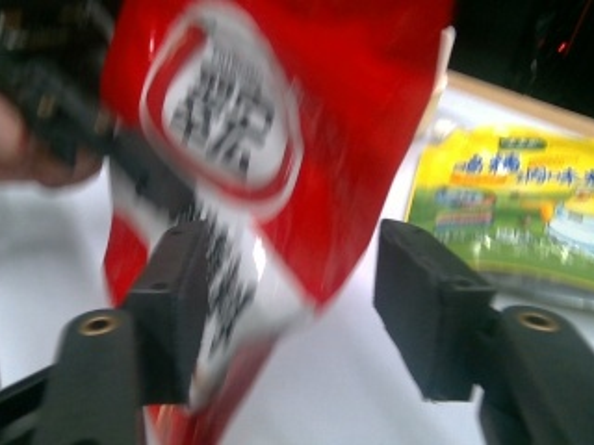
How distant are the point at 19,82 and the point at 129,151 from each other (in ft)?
0.195

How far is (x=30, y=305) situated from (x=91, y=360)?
0.215m

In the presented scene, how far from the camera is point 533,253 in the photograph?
0.240 meters

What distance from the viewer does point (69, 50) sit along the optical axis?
6.96 inches

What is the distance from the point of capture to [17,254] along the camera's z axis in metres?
0.253

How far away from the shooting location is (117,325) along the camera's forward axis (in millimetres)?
62

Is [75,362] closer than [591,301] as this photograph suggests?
Yes

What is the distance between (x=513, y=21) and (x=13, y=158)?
222.0 centimetres

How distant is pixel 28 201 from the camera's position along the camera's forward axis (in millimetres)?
294

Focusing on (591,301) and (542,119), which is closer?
(591,301)

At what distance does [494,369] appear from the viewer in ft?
0.222

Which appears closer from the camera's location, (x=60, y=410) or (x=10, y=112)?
(x=60, y=410)

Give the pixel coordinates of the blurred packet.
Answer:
[257, 112]

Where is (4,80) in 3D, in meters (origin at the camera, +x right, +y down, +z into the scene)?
(-0.122, -0.059, 0.156)

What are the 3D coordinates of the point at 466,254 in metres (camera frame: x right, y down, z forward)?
(0.099, 0.019, 0.247)

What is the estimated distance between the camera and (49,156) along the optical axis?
0.175m

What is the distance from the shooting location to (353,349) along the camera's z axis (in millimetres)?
218

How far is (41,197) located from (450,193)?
12.27 inches
